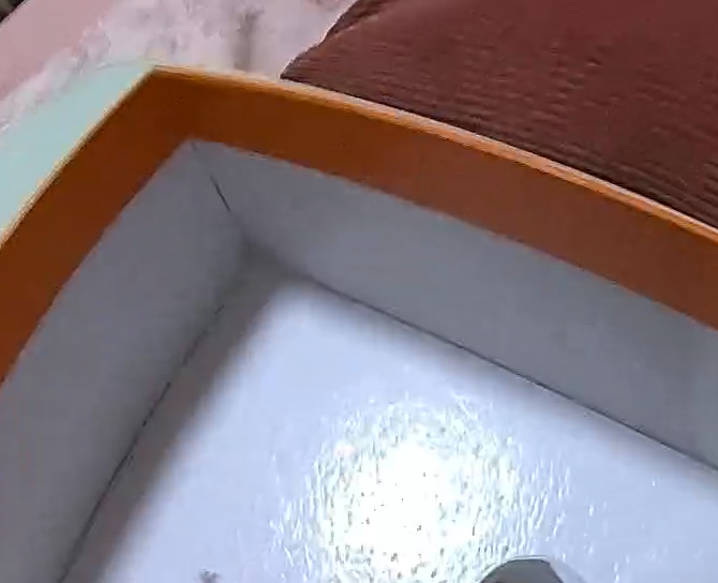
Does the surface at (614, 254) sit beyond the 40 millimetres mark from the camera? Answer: Yes
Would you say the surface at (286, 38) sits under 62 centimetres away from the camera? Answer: Yes
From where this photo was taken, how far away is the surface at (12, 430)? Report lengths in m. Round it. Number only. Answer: 0.12
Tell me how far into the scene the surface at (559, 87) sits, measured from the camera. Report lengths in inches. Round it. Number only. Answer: 6
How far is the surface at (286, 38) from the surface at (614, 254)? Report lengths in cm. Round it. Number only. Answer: 34
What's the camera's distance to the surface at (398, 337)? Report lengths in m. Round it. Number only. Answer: 0.15
